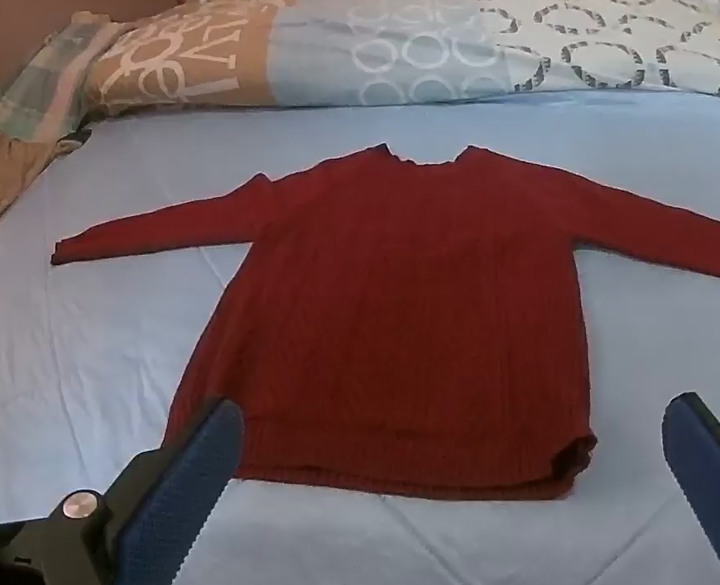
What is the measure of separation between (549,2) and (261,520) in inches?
45.89

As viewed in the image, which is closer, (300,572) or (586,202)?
(300,572)

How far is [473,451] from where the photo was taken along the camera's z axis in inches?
15.66

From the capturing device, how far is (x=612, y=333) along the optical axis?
1.563ft

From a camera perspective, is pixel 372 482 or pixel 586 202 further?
pixel 586 202

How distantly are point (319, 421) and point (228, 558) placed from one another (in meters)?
0.149

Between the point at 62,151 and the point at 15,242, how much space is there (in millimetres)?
381

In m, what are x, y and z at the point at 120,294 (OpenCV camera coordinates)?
(-0.331, 0.007, 0.648)

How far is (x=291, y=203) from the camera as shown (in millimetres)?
729

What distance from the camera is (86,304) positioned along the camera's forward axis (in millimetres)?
642

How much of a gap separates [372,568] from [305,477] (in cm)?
9.7

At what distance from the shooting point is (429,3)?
103.8 cm

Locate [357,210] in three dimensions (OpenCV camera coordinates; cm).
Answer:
(-0.4, -11.1, 68.9)

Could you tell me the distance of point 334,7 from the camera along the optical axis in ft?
3.411

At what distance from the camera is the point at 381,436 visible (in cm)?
42.5

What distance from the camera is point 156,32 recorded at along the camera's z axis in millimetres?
1130

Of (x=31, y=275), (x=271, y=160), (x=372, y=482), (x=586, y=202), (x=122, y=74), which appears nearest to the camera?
(x=372, y=482)

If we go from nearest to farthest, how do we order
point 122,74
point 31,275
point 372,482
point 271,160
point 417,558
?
1. point 417,558
2. point 372,482
3. point 31,275
4. point 271,160
5. point 122,74

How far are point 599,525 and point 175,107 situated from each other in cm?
122.8

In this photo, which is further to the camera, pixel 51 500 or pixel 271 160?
pixel 271 160

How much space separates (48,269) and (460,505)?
2.323ft

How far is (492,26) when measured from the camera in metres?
0.936

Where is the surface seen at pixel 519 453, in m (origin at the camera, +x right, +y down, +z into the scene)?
(0.124, 0.131, 0.383)
